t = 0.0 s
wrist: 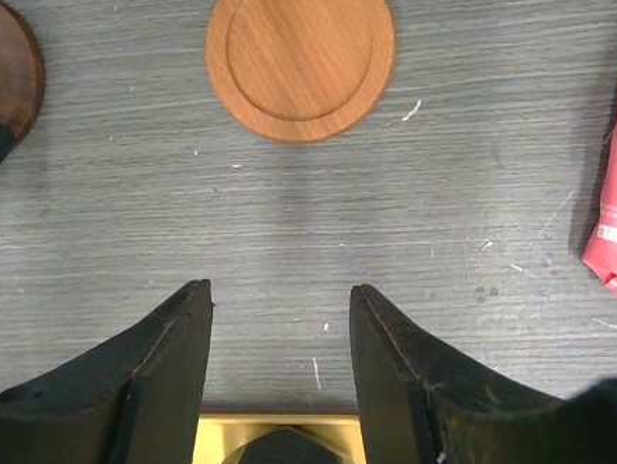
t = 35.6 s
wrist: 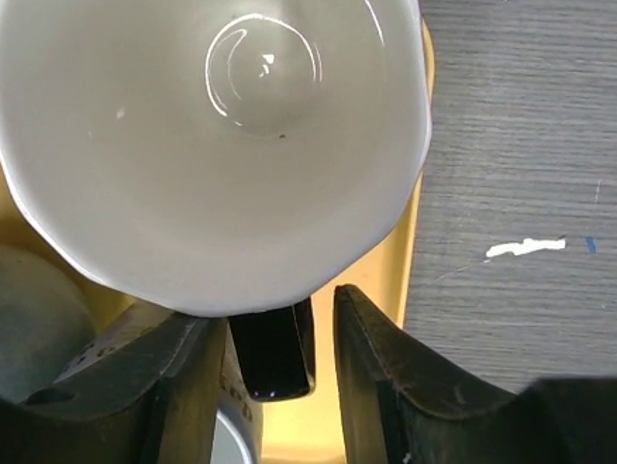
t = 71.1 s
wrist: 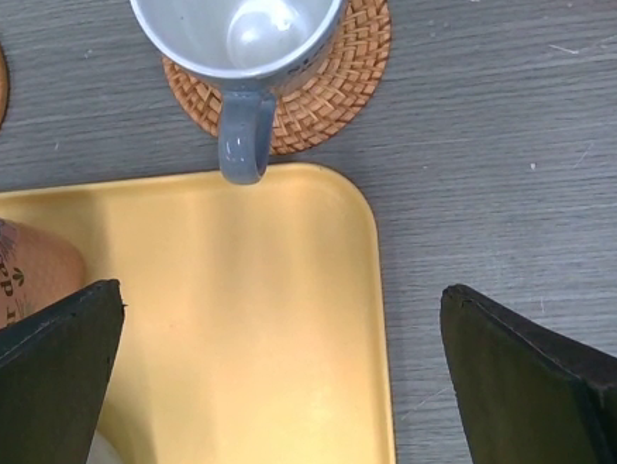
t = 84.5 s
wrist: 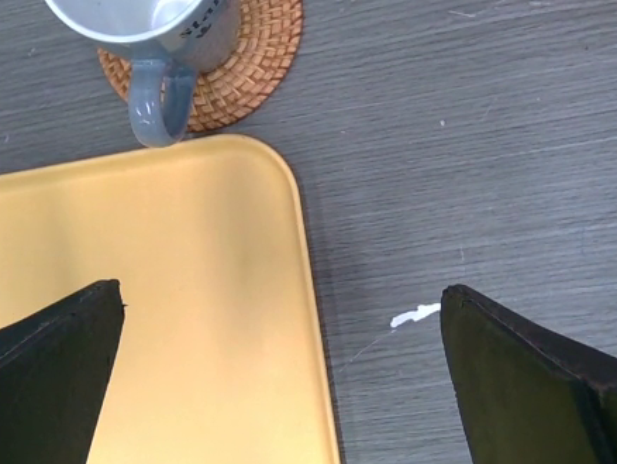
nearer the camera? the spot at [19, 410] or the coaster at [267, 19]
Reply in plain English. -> Out of the spot at [19, 410] and the coaster at [267, 19], closest to the camera is the spot at [19, 410].
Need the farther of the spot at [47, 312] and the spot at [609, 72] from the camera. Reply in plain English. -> In this photo, of the spot at [47, 312] and the spot at [609, 72], the more distant one is the spot at [609, 72].
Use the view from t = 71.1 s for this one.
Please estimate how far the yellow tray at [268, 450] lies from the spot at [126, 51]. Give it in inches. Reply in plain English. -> A string stretched from the yellow tray at [268, 450] to the spot at [126, 51] would measure 8.1 inches.
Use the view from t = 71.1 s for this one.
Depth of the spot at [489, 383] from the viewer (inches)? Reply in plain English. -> The spot at [489, 383] is at a depth of 4.5 inches.
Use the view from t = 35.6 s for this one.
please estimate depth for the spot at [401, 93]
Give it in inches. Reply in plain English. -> In camera coordinates, the spot at [401, 93] has a depth of 4.2 inches.
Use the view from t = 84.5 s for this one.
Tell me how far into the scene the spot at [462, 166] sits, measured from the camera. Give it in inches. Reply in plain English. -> The distance between the camera and the spot at [462, 166] comes out to 10.5 inches.
